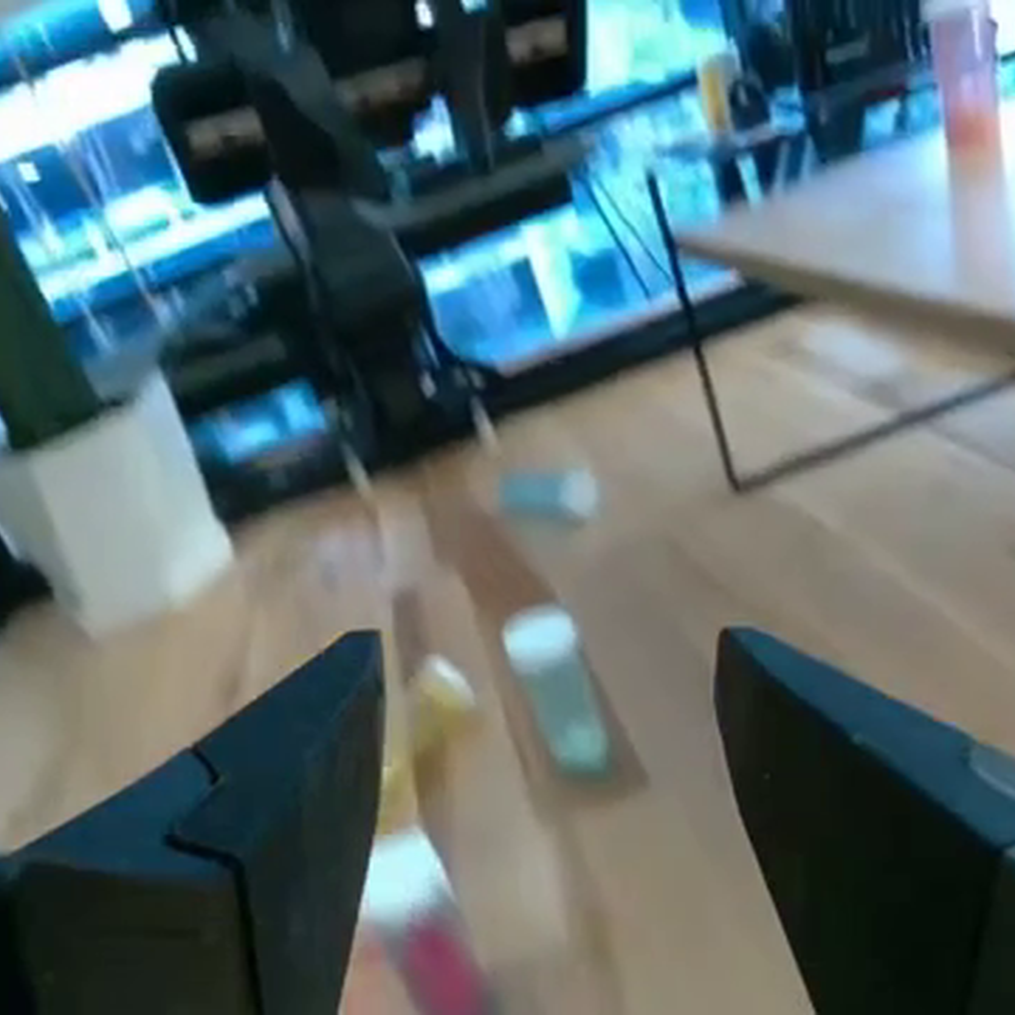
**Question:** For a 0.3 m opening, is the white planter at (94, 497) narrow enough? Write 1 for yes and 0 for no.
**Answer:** 1

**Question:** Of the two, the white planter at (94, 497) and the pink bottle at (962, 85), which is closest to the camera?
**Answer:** the pink bottle

